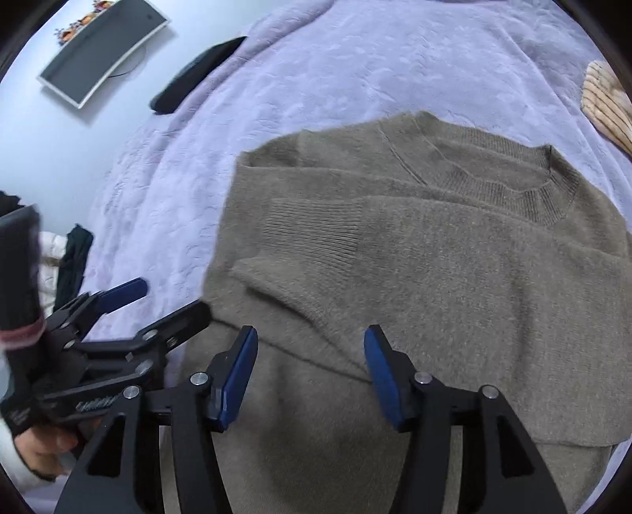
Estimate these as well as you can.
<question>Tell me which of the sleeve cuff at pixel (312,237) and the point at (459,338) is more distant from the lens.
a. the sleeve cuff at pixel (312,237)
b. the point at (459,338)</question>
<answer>a</answer>
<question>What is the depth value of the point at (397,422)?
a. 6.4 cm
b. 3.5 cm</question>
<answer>a</answer>
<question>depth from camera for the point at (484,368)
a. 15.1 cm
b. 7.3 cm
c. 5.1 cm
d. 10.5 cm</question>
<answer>d</answer>
